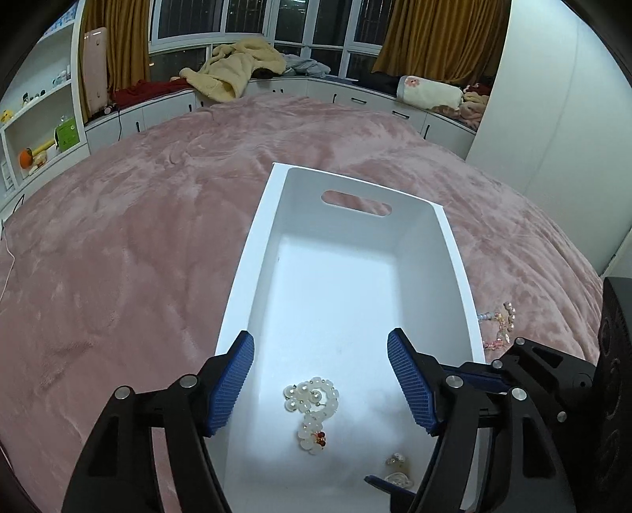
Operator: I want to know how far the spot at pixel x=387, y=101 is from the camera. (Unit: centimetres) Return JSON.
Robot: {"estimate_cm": 138.5}
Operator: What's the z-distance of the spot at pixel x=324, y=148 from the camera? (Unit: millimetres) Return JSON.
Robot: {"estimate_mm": 417}
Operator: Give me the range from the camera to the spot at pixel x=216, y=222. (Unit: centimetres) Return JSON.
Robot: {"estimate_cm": 28.5}
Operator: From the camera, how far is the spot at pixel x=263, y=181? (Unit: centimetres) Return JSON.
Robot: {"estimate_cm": 34.5}
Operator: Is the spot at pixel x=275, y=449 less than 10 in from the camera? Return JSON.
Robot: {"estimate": true}
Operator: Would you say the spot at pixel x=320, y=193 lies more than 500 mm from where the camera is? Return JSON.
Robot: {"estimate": false}
